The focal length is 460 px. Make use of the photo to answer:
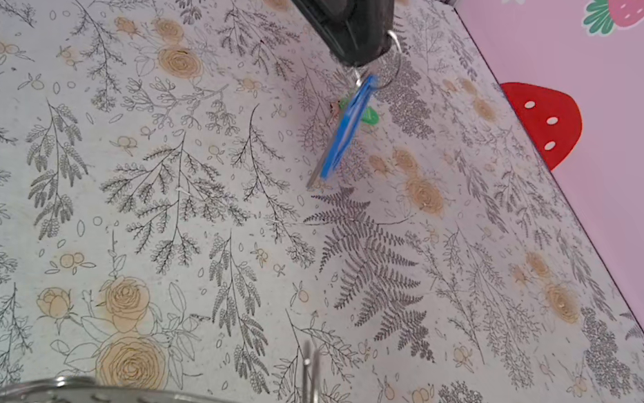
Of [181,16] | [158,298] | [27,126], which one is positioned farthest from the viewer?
[181,16]

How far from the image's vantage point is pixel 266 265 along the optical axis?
34.6 centimetres

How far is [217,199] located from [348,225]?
11.7 cm

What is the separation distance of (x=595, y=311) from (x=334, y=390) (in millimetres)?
334

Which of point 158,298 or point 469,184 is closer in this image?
point 158,298

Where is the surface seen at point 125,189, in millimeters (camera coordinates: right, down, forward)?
(-140, -8, 328)

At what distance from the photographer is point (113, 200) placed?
0.319 metres

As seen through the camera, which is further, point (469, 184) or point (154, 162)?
point (469, 184)

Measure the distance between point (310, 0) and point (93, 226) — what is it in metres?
0.223

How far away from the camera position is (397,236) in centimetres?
42.6

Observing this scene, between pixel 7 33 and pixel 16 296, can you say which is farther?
pixel 7 33

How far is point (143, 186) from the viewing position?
1.100 ft

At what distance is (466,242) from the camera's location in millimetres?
466

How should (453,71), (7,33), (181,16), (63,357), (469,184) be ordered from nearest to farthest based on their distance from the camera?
(63,357) < (7,33) < (181,16) < (469,184) < (453,71)

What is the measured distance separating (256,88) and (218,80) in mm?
37

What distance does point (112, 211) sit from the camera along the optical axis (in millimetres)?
313

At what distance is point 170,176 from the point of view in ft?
1.152

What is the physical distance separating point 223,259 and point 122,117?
0.440 feet

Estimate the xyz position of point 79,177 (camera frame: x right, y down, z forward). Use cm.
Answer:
(-16.8, -1.6, 31.5)

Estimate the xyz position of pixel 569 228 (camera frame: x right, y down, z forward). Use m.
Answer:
(0.294, 0.030, 0.565)

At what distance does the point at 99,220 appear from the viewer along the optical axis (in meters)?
0.306

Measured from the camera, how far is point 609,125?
1.951ft

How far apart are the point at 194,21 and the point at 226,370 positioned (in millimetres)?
326
